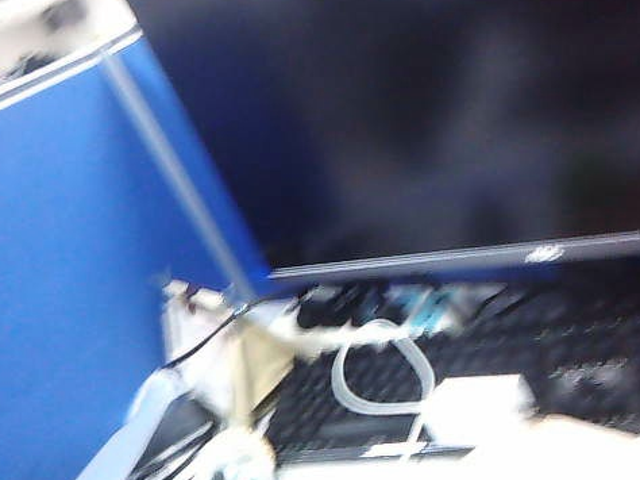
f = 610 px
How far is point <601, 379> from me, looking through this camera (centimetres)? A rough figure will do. Approximately 50 cm.
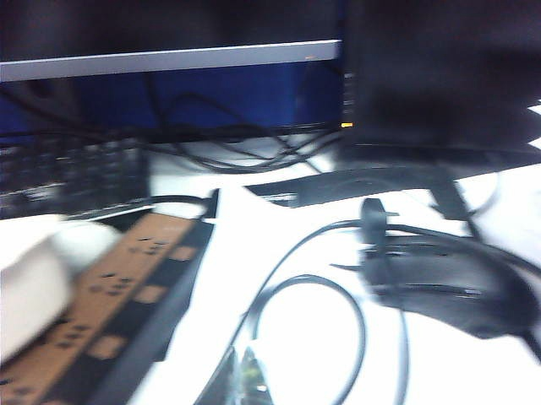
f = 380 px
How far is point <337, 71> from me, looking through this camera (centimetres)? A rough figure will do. Approximately 51 cm.
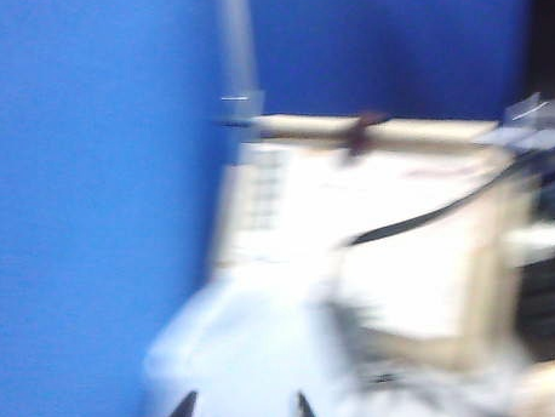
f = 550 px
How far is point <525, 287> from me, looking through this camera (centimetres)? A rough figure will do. Approximately 38 cm.
